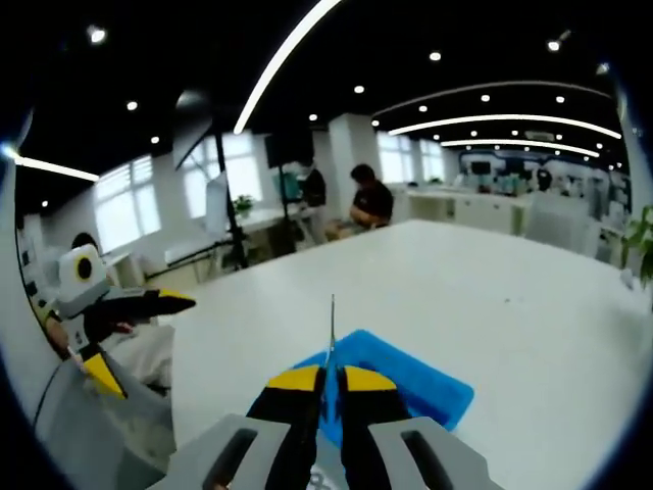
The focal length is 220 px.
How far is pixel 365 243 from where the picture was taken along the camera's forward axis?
0.811 meters

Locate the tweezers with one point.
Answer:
(332, 332)

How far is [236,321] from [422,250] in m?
0.584

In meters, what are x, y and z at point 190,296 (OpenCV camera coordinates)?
(-0.416, 0.106, 0.545)

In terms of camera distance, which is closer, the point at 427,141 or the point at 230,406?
the point at 230,406

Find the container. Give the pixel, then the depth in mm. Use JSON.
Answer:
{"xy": [430, 386], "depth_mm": 181}

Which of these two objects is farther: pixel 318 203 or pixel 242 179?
pixel 242 179

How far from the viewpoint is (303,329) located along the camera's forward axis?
0.367 metres

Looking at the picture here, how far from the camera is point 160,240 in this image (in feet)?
9.338

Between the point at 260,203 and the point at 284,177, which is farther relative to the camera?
the point at 260,203

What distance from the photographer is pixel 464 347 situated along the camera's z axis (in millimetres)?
257

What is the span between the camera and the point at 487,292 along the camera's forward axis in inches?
14.65

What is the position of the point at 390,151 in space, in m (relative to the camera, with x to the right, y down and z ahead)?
(1.425, -2.553, 4.440)

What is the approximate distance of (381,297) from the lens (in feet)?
1.419

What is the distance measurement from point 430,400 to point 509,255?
597mm

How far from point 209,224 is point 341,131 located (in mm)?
3216

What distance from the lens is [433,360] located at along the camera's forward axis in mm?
251

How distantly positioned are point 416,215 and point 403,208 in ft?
0.752

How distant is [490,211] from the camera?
6.003 feet
